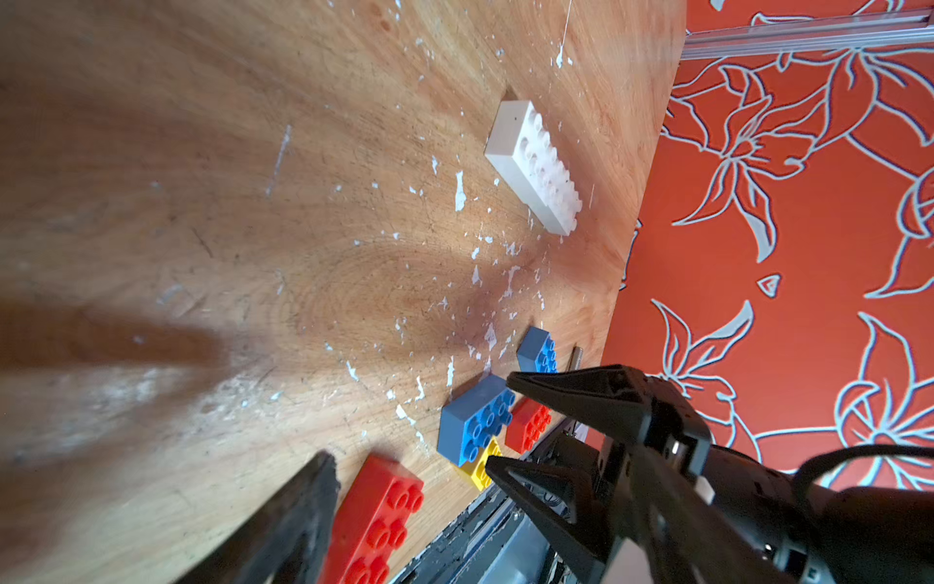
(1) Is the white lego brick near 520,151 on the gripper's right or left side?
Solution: right
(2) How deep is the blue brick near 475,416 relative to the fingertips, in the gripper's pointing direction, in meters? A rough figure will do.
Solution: about 0.09 meters
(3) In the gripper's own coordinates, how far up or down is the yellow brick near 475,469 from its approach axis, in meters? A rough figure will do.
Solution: 0.12 meters down
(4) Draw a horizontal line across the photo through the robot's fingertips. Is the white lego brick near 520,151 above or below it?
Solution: above
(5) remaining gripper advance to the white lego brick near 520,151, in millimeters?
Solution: about 130 millimeters
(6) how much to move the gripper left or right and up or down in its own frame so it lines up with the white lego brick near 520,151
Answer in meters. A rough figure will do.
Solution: 0.03 meters to the right / 0.07 meters up
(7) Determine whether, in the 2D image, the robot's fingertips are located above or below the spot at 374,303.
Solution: below
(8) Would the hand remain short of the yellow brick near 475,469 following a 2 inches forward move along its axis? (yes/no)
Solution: yes
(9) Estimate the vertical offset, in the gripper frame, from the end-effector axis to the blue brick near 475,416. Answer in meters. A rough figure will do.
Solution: 0.08 meters down
